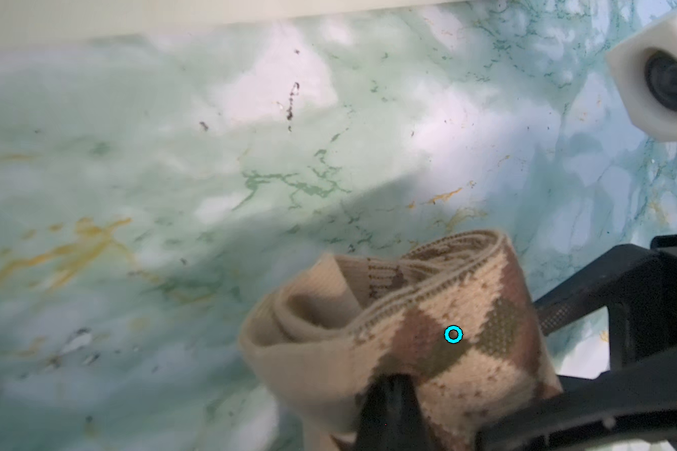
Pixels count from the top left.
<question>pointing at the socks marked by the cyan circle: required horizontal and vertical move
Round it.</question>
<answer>Go 1 in to the right and 1 in up.</answer>
